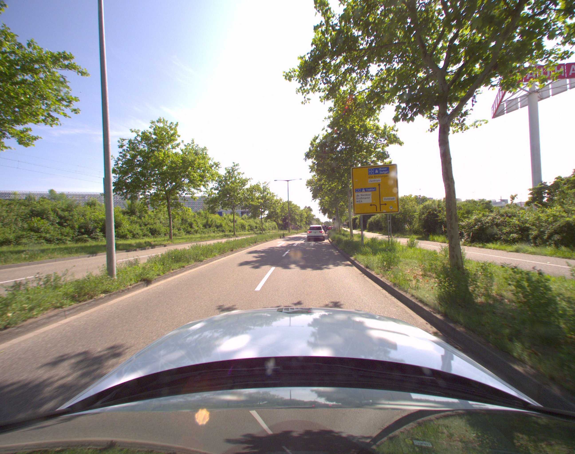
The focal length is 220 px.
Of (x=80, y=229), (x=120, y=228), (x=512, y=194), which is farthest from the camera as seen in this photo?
(x=120, y=228)

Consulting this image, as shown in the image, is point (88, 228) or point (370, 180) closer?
point (370, 180)

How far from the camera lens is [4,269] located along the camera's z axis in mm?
8688

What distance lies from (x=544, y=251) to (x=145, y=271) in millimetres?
15138

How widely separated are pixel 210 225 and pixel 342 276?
50.3 metres

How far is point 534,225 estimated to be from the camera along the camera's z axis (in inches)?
434

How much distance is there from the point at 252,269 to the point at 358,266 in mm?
3847

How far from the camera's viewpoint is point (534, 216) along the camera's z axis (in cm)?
1091

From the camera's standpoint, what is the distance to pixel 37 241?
21074mm

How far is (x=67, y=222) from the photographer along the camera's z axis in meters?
26.1

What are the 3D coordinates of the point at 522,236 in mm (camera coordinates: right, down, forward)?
(12083, 542, 11263)

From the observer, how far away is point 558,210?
9821 millimetres

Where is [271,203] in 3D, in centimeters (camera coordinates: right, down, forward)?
(-477, -514, 5037)

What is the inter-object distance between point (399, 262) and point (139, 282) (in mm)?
7638

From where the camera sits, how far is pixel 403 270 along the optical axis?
6.24 m

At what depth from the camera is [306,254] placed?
11.6 m

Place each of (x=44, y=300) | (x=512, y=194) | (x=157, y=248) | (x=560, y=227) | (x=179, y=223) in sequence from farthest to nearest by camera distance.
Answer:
(x=179, y=223) → (x=512, y=194) → (x=157, y=248) → (x=560, y=227) → (x=44, y=300)

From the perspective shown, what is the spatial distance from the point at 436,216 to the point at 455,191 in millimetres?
16393

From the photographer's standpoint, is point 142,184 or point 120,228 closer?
point 142,184

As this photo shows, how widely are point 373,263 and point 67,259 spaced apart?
581 inches

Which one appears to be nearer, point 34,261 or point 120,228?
point 34,261

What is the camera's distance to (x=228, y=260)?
9.99 meters

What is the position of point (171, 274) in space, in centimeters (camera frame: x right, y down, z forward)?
(-374, 152, 673)
